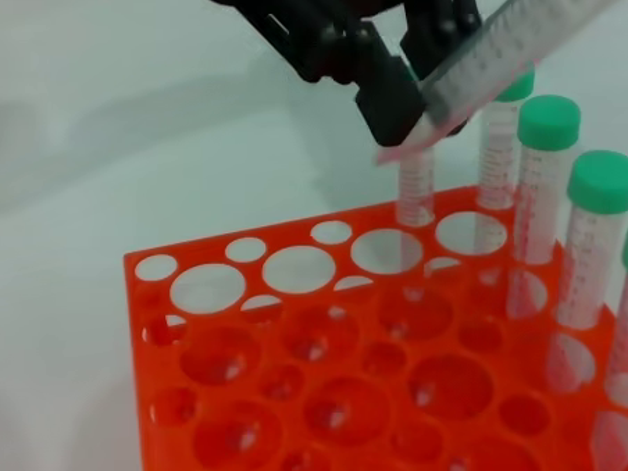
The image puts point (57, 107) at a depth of 0.56 m.
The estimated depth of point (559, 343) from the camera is 0.31 m.
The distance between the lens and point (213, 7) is 0.67 m.
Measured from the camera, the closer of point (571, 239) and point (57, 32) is point (571, 239).
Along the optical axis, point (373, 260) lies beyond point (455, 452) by 0.10 m.
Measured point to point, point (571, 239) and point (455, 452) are 0.08 m apart.
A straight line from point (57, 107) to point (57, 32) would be 0.11 m long.
